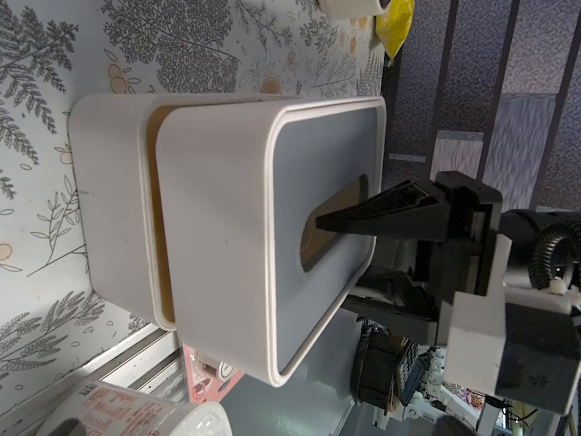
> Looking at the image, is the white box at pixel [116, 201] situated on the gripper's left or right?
left
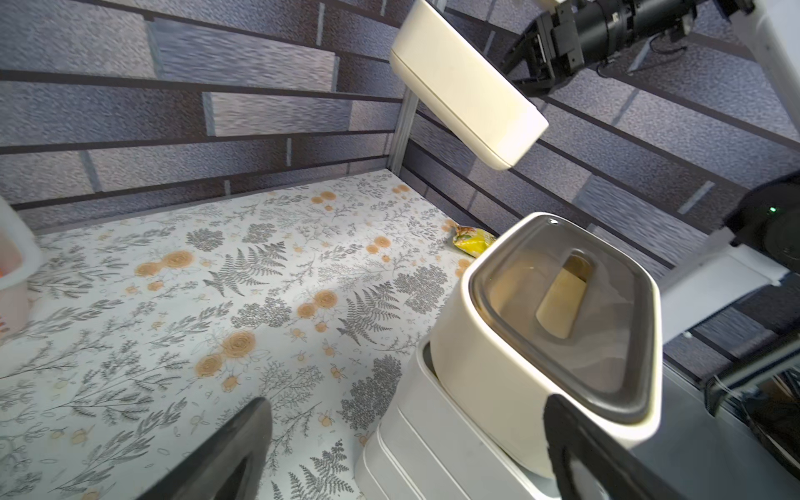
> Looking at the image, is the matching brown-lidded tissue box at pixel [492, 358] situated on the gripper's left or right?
right
